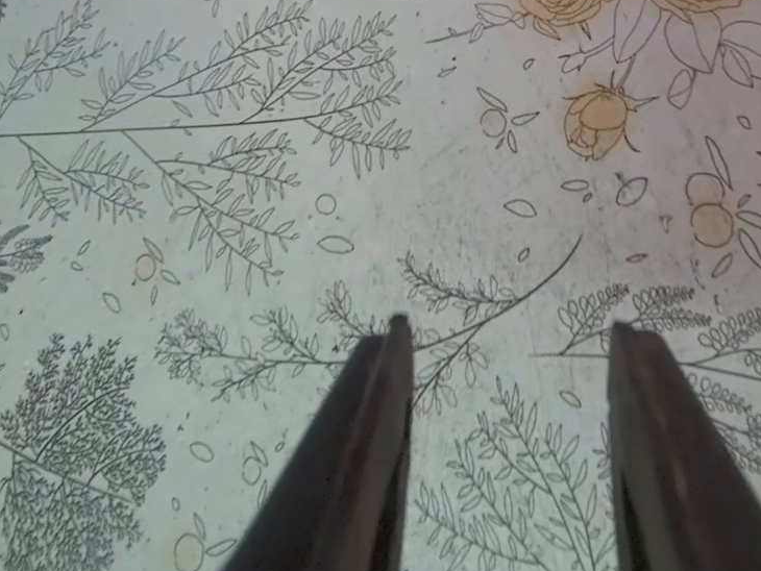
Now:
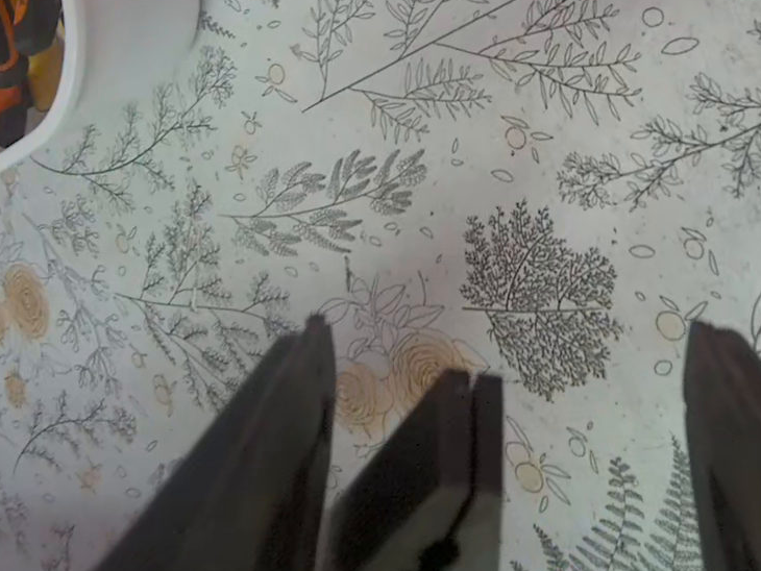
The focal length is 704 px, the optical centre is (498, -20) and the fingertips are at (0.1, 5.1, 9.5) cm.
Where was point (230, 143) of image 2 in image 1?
out of view
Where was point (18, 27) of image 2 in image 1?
out of view
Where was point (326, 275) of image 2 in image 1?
out of view
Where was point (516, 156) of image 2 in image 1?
[135, 288]
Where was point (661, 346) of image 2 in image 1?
out of view
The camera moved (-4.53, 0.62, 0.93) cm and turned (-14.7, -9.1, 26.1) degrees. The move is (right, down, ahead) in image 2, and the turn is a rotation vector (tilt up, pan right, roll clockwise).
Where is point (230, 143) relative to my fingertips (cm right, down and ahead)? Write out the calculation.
Same point in image 1: out of view, so can't triangulate
Depth ≈ 30.2 cm
Right of the camera ≈ -11.5 cm
Down from the camera ≈ 6.5 cm
Offset = (right, down, depth) − fingertips = (-11.5, 6.5, 30.2) − (0.1, 5.1, 9.5) = (-11.6, 1.4, 20.7) cm
If I closed now, would that point be between the fingertips? no
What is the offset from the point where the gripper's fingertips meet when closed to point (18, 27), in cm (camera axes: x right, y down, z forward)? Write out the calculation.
Same point in image 1: out of view, so can't triangulate
Depth ≈ 27.8 cm
Right of the camera = (x − centre x) × depth ÷ focal length = (18 − 498) × 27.8 ÷ 704 = -19.0 cm
Down from the camera = (y − centre y) × depth ÷ focal length = (27 − (-20)) × 27.8 ÷ 704 = 1.9 cm
Offset = (right, down, depth) − fingertips = (-19.0, 1.9, 27.8) − (0.1, 5.1, 9.5) = (-19.1, -3.2, 18.3) cm
If I closed now, would that point be between the fingertips? no
